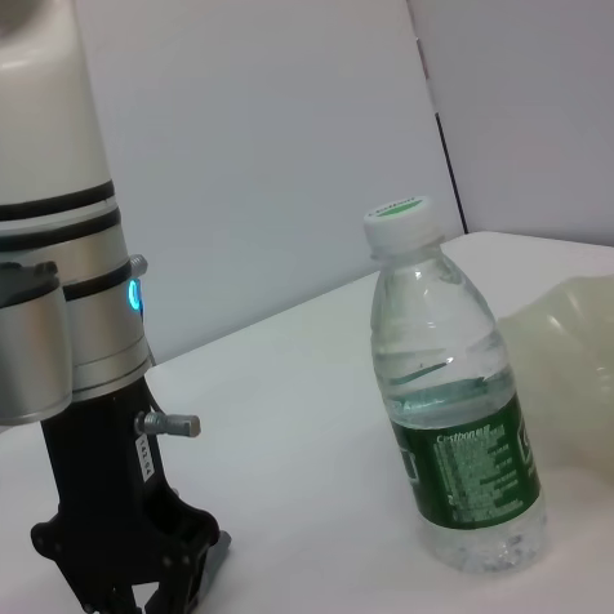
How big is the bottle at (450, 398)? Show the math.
Real span: about 17.8 cm
Opposite edges: (395, 202), (500, 571)
Span in the image = sqrt((500 - 395)^2 + (571 - 202)^2) = 384 px
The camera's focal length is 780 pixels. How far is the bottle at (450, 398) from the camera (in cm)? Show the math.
Depth = focal length * real span / span in the image = 780 * 17.8 / 384 = 36.2 cm
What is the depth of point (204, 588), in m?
0.426
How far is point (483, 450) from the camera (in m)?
0.343
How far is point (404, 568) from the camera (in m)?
0.393
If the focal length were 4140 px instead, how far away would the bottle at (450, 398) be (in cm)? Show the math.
Depth = focal length * real span / span in the image = 4140 * 17.8 / 384 = 191.9 cm
